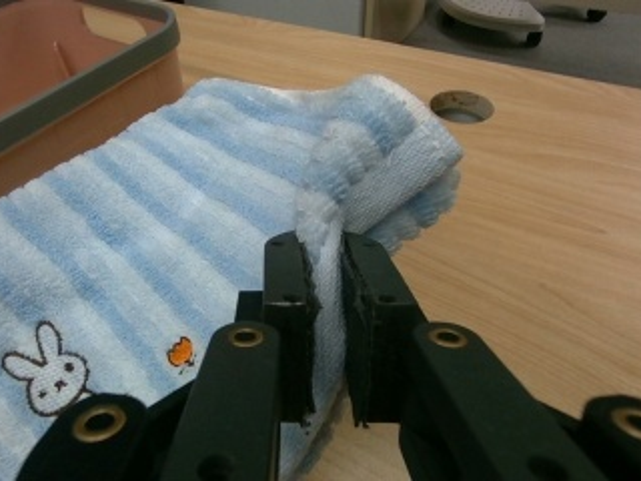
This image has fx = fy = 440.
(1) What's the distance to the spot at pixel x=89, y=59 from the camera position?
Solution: Estimated at 36.8 centimeters.
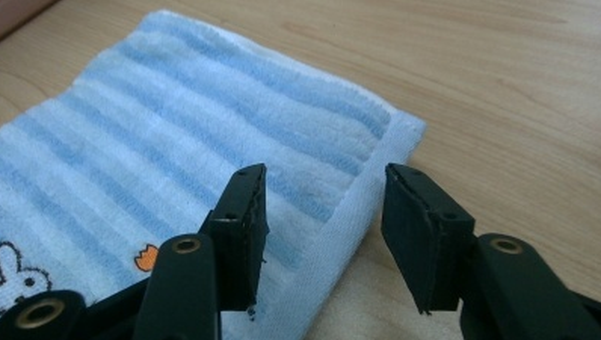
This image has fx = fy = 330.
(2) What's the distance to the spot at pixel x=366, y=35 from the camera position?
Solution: Estimated at 17.7 centimeters.
